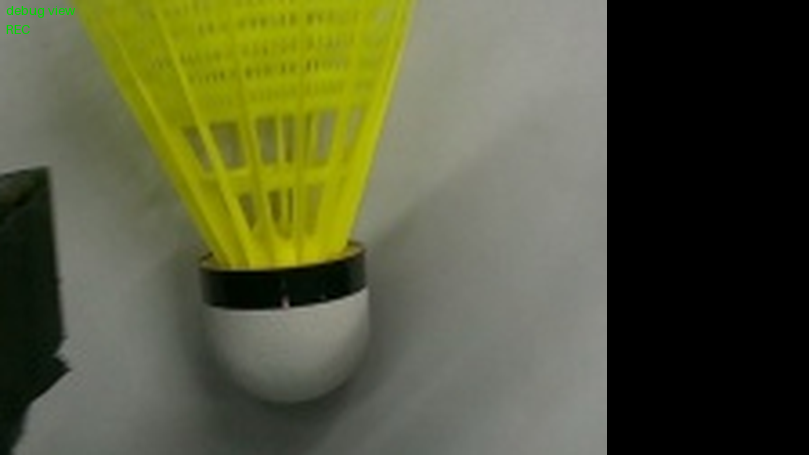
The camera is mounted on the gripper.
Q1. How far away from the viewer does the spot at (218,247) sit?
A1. 11.8cm

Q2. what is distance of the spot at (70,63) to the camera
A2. 14.5cm

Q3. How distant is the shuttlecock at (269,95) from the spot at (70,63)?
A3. 5.4cm

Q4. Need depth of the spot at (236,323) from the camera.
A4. 11.9cm

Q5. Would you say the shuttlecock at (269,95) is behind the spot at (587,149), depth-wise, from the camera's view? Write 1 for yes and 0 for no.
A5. 0

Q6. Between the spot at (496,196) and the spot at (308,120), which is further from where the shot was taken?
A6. The spot at (496,196)

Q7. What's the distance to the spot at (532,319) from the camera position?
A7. 14.8cm

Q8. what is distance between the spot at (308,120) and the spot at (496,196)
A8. 5.3cm

